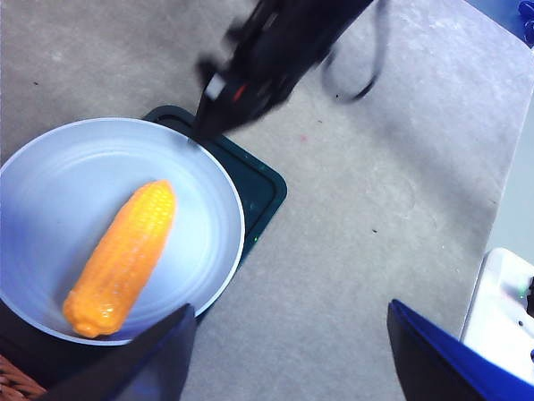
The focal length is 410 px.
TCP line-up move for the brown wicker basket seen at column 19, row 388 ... 16.5 cm to the left; 11.1 cm down.
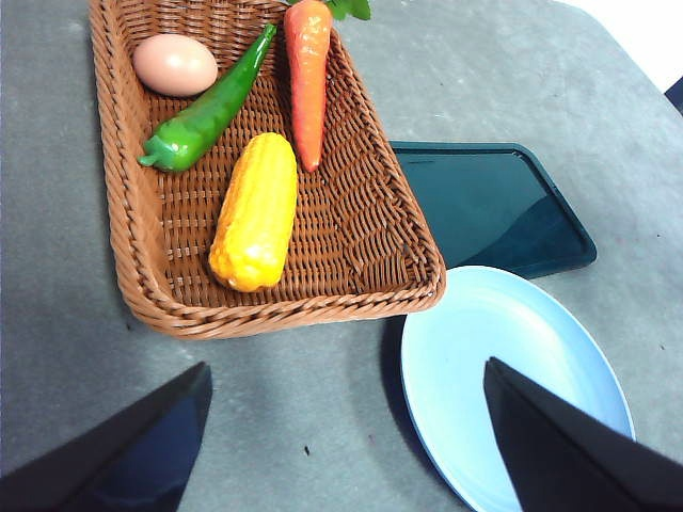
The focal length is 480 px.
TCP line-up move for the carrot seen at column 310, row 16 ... 3.4 cm to the left; 11.6 cm up.
